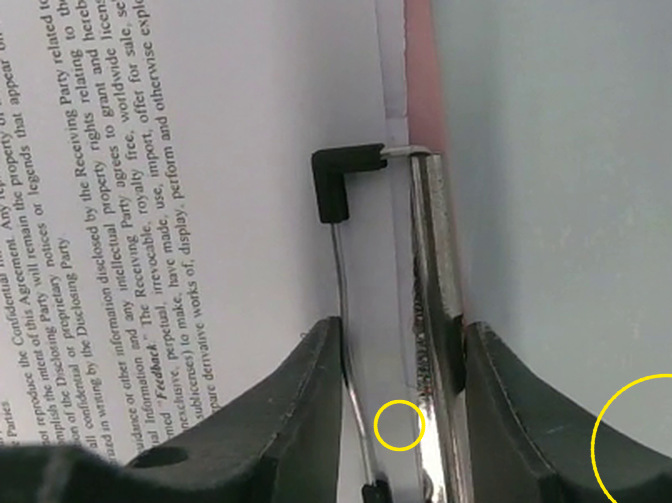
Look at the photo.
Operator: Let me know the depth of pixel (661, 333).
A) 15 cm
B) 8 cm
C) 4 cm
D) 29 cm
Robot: A) 15 cm
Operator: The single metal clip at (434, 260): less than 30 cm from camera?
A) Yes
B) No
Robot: A) Yes
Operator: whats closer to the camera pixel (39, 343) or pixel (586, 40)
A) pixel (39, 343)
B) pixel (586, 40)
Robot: B) pixel (586, 40)
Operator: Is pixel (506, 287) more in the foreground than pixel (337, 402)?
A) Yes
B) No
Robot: B) No
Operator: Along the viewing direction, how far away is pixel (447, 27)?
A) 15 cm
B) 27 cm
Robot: A) 15 cm
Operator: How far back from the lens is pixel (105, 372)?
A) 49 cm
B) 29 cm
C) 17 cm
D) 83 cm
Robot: C) 17 cm
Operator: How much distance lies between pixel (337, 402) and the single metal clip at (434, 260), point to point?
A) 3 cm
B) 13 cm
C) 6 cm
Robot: C) 6 cm
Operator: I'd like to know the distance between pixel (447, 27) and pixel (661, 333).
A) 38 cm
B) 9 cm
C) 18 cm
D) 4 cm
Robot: B) 9 cm
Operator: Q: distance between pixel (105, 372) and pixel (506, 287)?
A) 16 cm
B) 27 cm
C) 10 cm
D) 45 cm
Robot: C) 10 cm
